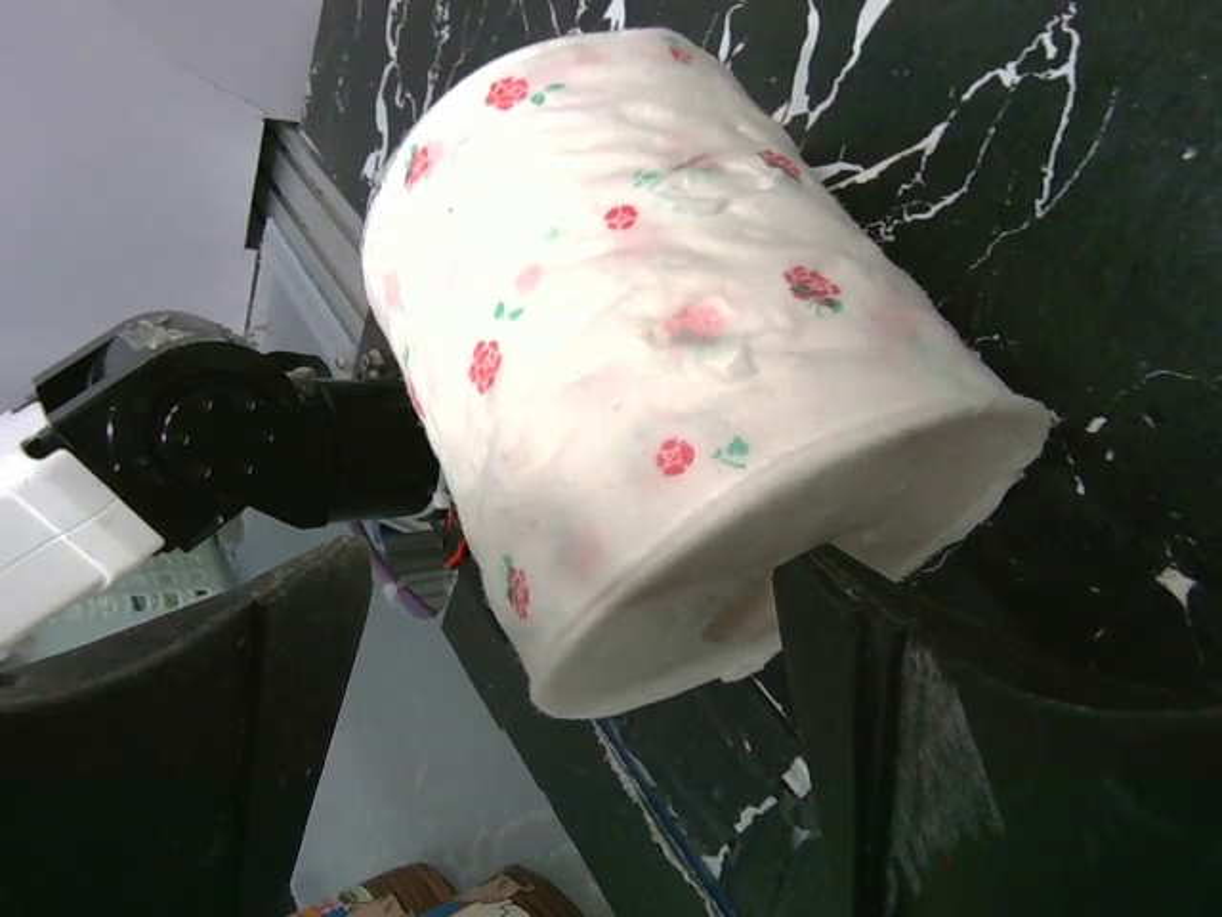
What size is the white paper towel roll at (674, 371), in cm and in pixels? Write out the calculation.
Real size ≈ 10.9 cm
Edges: (484, 69), (791, 557)
Size in the image = √((791 − 484)² + (557 − 69)²) = 577 px
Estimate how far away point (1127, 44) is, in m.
0.145
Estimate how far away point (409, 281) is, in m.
0.148
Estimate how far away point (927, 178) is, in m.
0.176
